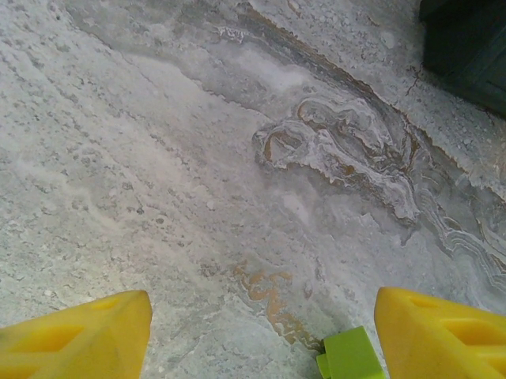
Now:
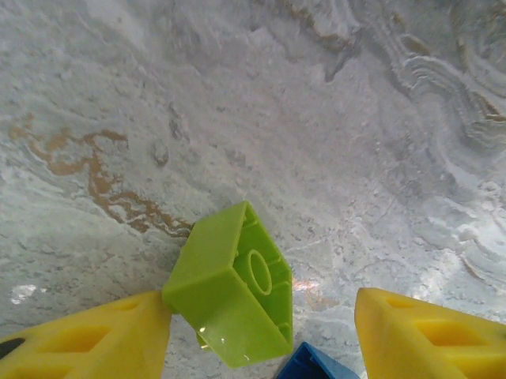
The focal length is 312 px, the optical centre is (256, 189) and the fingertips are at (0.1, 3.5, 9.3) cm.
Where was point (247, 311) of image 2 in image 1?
out of view
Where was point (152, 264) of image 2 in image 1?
[293, 369]
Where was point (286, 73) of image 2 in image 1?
[379, 240]
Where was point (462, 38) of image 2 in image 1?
[479, 219]
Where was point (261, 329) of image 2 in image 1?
out of view
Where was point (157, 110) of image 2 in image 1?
[310, 261]
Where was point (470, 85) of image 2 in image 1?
[488, 249]
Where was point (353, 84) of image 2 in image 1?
[417, 247]
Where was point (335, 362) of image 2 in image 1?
out of view
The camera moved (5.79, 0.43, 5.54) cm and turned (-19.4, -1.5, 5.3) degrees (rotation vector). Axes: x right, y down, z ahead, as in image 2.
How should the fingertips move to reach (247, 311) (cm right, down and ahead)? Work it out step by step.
Same point in image 1: out of view, so can't triangulate
Estimated depth ≈ 7.3 cm
Right of the camera = (x − centre x) × depth ÷ focal length = (247 − 256) × 7.3 ÷ 312 = -0.2 cm
Down from the camera = (y − centre y) × depth ÷ focal length = (311 − 189) × 7.3 ÷ 312 = 2.9 cm
From the fingertips = (right, down, depth) − fingertips = (-0.2, 2.9, 7.3) − (0.1, 3.5, 9.3) = (-0.3, -0.6, -2.0) cm
Would the fingertips close on that exact spot? maybe
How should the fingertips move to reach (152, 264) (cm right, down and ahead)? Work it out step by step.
Same point in image 1: (293, 369)
Lens distortion: small
Corrected for the turn = (293, 369) rotated by (19.4, 1.5, -5.3) degrees = (307, 244)
Parallax in x = 307 − 152 = 155 px
Pixels from centre = 307 − 256 = 51 px
Depth = (focal length × move right − pixels from centre × move ahead) ÷ parallax = (312 × 5.79 − 51 × 5.54) ÷ 155 = (1806.48 − 282.54) ÷ 155 = 1523.94 ÷ 155 = 9.8 cm
Right of the camera = (x − centre x) × depth ÷ focal length = (152 − 256) × 9.8 ÷ 312 = -3.3 cm
Down from the camera = (y − centre y) × depth ÷ focal length = (264 − 189) × 9.8 ÷ 312 = 2.4 cm
From the fingertips = (right, down, depth) − fingertips = (-3.3, 2.4, 9.8) − (0.1, 3.5, 9.3) = (-3.4, -1.1, 0.5) cm
Would the fingertips close on that exact spot? maybe
